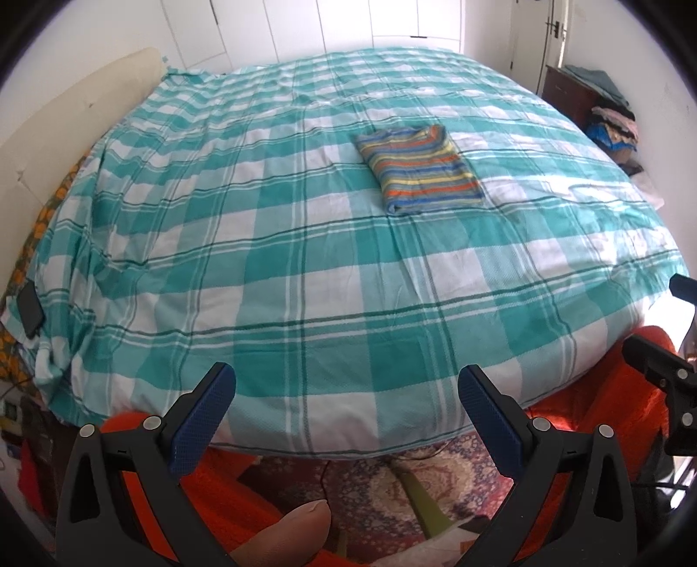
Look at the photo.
Operator: Between the spot at pixel column 287, row 455 and the folded striped garment at column 419, row 170, what's the distance?
Robot: 20.3 in.
Operator: Give the 3D distance separating the spot at pixel column 338, row 365 and the spot at pixel column 254, row 190.
Robot: 15.8 in.
Operator: Estimate the camera's range to the folded striped garment at column 419, row 170.
Robot: 18.5 in.
Operator: Tell me the distance from the viewpoint to the spot at pixel column 338, row 365.
Robot: 12.1 in.
Operator: Which is closer: the spot at pixel column 287, row 455, the spot at pixel column 540, row 149?
Robot: The spot at pixel column 287, row 455.
